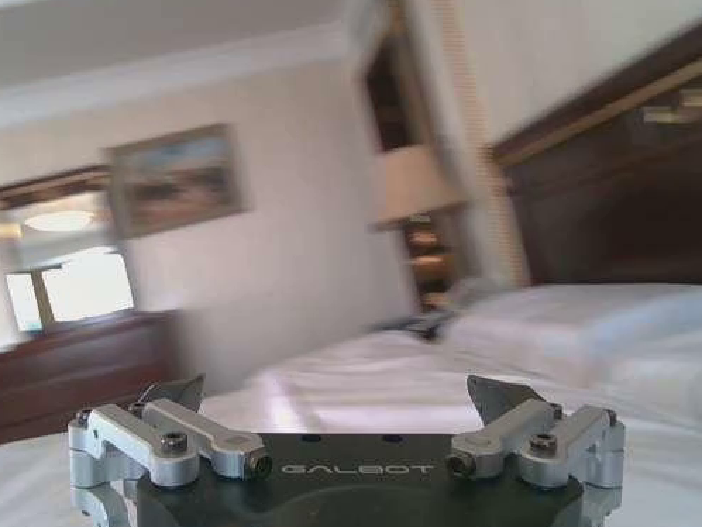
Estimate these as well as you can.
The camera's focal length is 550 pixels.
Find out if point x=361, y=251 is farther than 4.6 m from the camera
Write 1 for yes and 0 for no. 0
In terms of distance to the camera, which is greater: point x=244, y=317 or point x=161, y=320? point x=244, y=317
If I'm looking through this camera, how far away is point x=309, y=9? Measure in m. about 3.32 m
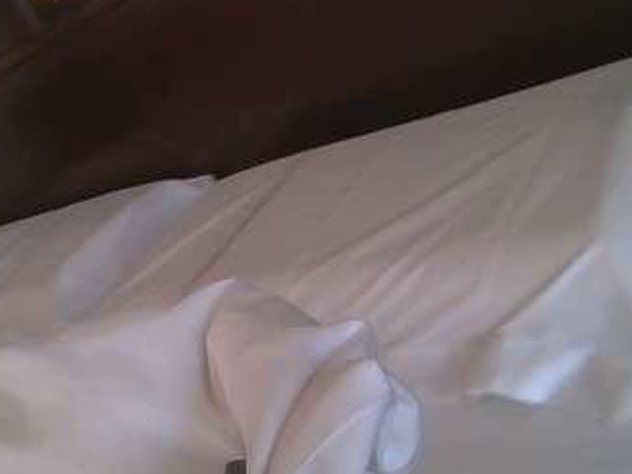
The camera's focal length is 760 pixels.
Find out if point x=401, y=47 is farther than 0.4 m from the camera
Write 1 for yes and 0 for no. 1
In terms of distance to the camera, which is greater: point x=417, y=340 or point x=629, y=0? point x=629, y=0
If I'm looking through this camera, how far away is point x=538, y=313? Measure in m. about 0.57 m
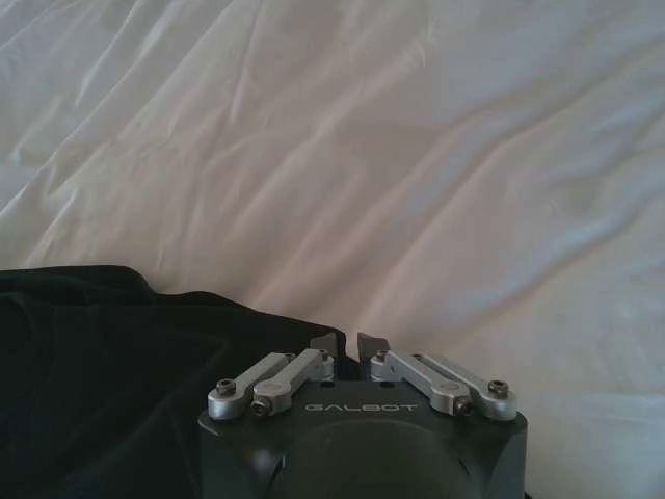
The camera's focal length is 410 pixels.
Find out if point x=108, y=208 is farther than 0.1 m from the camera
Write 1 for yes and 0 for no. 1
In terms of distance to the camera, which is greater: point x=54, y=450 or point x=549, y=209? point x=549, y=209
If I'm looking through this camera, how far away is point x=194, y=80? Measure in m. about 0.41 m
